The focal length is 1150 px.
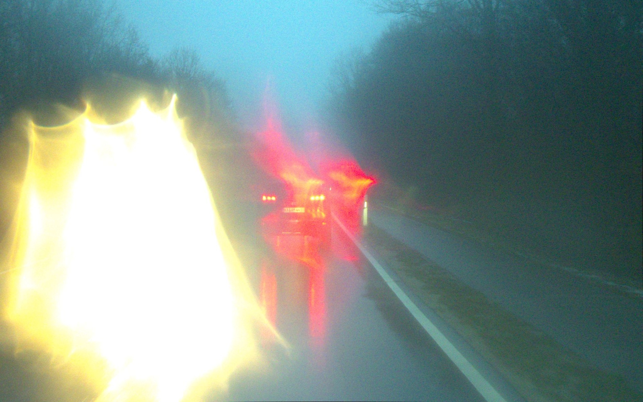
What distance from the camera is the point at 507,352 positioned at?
1050 centimetres

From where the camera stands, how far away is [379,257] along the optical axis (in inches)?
896

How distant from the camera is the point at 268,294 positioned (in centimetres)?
2547

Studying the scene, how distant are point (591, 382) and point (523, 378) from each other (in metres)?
0.55

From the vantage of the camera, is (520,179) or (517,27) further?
(520,179)

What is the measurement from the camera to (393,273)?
18.7 meters

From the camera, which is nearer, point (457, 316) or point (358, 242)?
point (457, 316)

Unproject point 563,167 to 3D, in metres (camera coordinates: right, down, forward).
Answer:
(9.24, -1.11, 43.42)

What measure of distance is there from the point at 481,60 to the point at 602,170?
46.8ft

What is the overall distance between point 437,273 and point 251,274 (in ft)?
20.2

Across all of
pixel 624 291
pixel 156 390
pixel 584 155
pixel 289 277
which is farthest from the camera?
pixel 584 155

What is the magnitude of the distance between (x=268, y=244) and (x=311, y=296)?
1491 mm

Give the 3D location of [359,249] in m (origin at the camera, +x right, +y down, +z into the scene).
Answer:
(0.89, 1.16, 25.46)

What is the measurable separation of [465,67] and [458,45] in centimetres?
106

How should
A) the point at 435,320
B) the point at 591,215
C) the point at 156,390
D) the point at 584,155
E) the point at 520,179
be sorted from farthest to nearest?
the point at 520,179, the point at 584,155, the point at 591,215, the point at 435,320, the point at 156,390

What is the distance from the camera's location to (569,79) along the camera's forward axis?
38053mm

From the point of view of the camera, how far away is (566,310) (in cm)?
1517

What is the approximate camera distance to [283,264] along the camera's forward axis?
2555 cm

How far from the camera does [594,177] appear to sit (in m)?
35.5

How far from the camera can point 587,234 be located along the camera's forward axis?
34721 mm

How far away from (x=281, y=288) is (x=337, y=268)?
4.30ft

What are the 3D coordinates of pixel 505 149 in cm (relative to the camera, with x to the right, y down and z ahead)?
(782, -199, 4819)

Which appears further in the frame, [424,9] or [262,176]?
[424,9]
